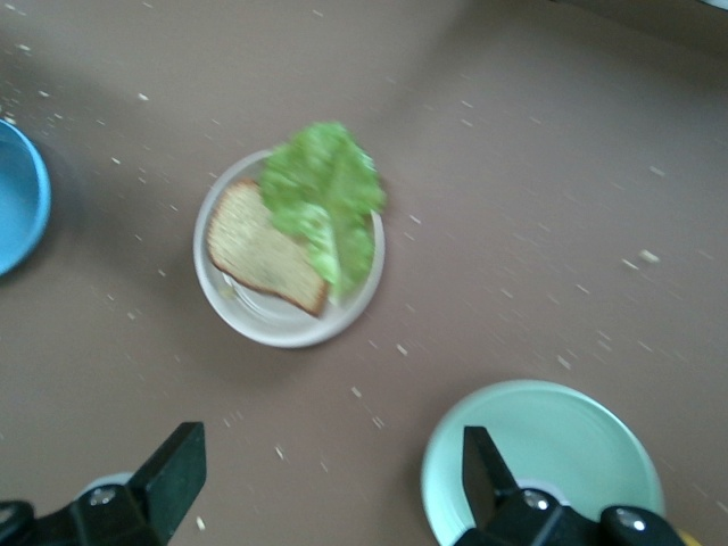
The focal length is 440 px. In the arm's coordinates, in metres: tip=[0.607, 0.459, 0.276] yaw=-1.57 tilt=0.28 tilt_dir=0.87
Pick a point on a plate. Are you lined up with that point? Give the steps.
Plate: pixel (564, 446)
Spot straight below the gripper: (414, 352)
Offset right in the image: about 0.137 m
Offset up in the image: about -0.084 m
Image right, in the arm's axes = (cos(yaw), sin(yaw)) = (cos(-1.57), sin(-1.57)) = (0.001, -1.000)
Image up, in the arm's axes = (-sin(yaw), cos(yaw)) = (1.000, 0.001)
Move = offset right * image right + offset up * image up = 0.137 * (0.001, -1.000) + (-0.084) * (1.000, 0.001) = (-0.084, -0.137) m
New position = tip + move = (0.607, 0.459) + (-0.084, -0.137) = (0.523, 0.322) m
Length of the move = sqrt((-0.084)^2 + (-0.137)^2) = 0.161 m
Lined up (within 0.02 m)? 0.161 >= 0.02, so no
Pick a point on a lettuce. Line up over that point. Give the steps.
Lettuce: pixel (322, 192)
Spot straight below the gripper: (414, 352)
Offset right in the image: about -0.081 m
Offset up in the image: about 0.155 m
Image right, in the arm's axes = (cos(yaw), sin(yaw)) = (cos(-1.57), sin(-1.57)) = (0.001, -1.000)
Image up, in the arm's axes = (-sin(yaw), cos(yaw)) = (1.000, 0.001)
Move = offset right * image right + offset up * image up = -0.081 * (0.001, -1.000) + 0.155 * (1.000, 0.001) = (0.155, 0.081) m
New position = tip + move = (0.607, 0.459) + (0.155, 0.081) = (0.762, 0.540) m
Length of the move = sqrt(0.155^2 + 0.081^2) = 0.175 m
Already lined up (within 0.02 m)? 0.175 >= 0.02, so no
